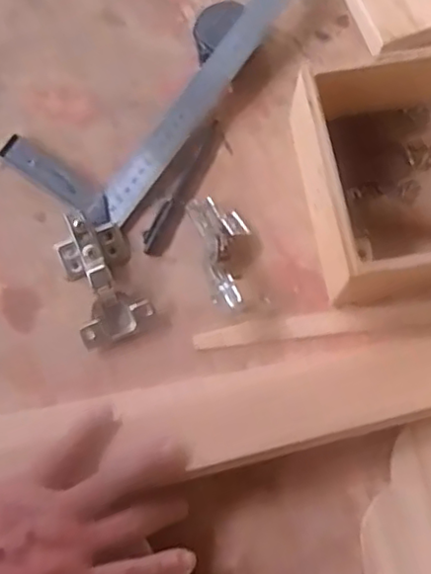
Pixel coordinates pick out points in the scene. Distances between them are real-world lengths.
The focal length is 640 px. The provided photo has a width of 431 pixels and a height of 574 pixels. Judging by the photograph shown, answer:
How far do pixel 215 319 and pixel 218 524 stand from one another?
5.96 inches

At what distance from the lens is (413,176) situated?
0.542 meters

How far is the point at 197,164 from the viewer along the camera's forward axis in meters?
0.552

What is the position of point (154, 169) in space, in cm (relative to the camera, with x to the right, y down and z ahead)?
(-5.2, -10.1, 54.4)

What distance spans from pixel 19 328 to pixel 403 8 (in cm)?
42.2

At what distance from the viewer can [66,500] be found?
42.7 centimetres

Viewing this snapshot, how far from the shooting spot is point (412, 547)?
0.469 metres

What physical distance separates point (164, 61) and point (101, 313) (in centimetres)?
24.1

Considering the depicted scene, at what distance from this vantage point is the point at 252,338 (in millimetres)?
512

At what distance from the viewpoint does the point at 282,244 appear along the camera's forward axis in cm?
54.3

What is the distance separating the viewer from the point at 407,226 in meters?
0.522

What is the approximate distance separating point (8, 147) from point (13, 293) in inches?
5.03

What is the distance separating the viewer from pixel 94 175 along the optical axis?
54.9 cm

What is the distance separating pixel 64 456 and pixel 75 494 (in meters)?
0.028

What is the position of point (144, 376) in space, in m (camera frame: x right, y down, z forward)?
(-0.054, 0.068, 0.501)

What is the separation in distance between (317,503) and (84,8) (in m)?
0.488

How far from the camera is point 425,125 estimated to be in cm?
55.3

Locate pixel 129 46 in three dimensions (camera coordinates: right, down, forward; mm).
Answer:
(-80, -226, 592)
